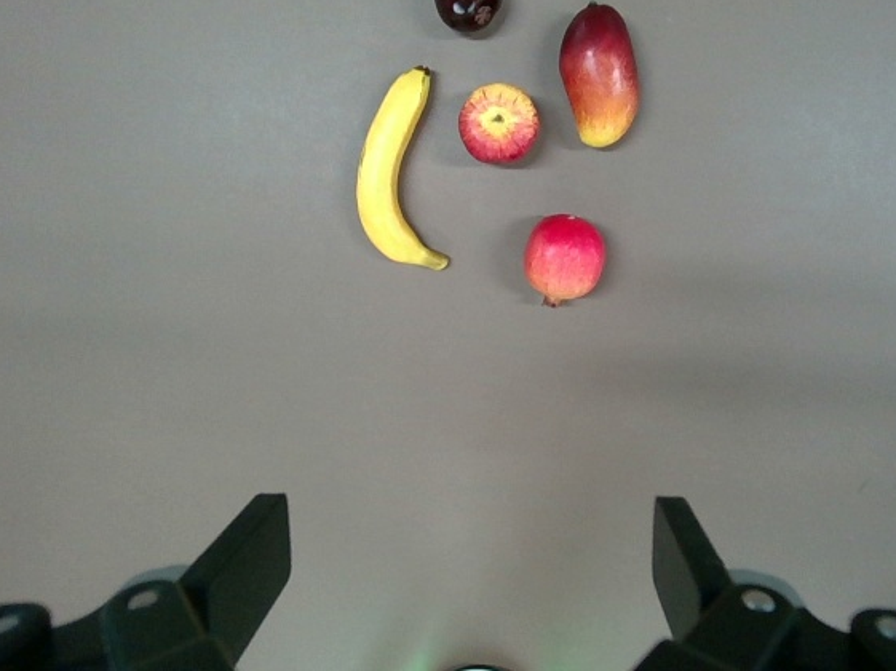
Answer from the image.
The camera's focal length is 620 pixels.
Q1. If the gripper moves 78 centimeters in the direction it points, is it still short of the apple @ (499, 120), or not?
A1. no

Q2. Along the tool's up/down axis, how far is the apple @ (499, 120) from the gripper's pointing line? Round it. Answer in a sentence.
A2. Measured in the wrist cam image, the apple @ (499, 120)'s vertical distance from the end effector's aim line is 18 centimeters up.

